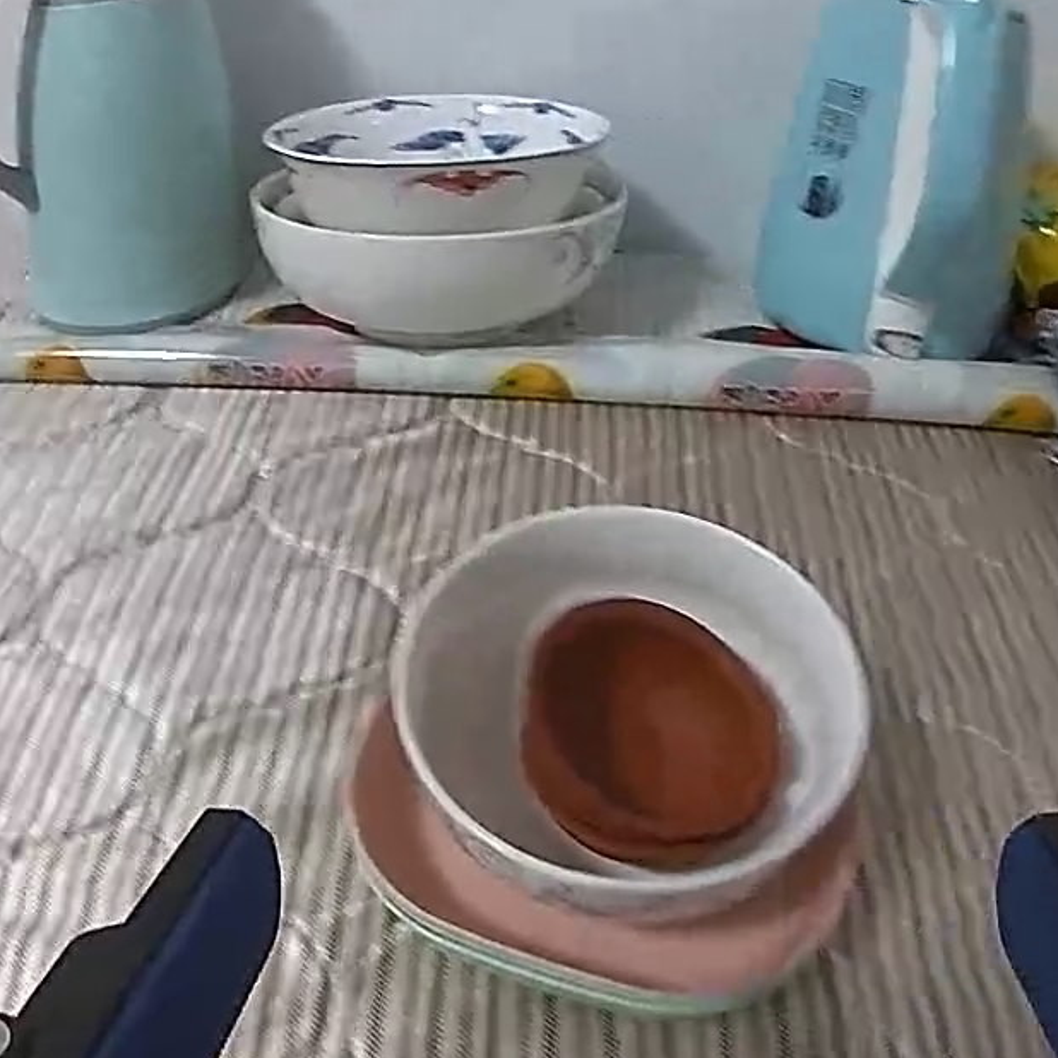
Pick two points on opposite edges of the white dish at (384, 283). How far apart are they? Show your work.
True span ≈ 16.8 cm
Edge pixels: (267, 258), (608, 260)
Apparent span = √((608 - 267)² + (260 - 258)²) = 341 px
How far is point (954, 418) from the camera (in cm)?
51.6
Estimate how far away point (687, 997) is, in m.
0.253
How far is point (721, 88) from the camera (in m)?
0.608
